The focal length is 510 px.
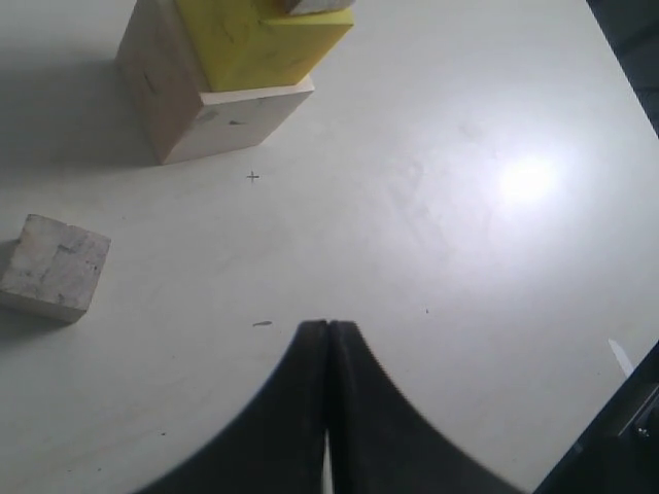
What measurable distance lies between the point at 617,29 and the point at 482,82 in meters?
1.73

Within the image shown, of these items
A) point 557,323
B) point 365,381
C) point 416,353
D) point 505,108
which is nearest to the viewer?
point 365,381

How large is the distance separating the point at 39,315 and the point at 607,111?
29.09 inches

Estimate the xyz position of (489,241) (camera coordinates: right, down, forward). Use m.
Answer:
(0.156, 0.017, 0.489)

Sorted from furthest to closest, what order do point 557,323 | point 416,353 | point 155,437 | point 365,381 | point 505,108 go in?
1. point 505,108
2. point 557,323
3. point 416,353
4. point 155,437
5. point 365,381

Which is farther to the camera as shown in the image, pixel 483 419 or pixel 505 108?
pixel 505 108

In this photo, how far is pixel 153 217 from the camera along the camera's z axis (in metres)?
0.32

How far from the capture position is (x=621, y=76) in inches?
31.12

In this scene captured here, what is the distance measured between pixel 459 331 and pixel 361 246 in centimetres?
11.5

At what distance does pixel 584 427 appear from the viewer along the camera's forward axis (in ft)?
1.56

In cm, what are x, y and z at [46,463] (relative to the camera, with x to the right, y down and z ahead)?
(-13.6, 11.7, 24.9)

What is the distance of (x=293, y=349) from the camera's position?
99 mm

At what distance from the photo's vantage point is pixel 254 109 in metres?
0.31

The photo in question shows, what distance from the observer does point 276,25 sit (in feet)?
0.77

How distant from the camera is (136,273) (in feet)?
0.98

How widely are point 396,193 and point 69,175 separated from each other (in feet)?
0.83

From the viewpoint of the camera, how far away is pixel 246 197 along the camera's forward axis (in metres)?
0.36

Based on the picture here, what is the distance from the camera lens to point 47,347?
26.4 cm

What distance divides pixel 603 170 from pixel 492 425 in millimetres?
405

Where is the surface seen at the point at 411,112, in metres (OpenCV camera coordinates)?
(0.080, -0.107, 0.487)

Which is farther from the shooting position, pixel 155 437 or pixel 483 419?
pixel 483 419

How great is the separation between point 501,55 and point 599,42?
28.4cm
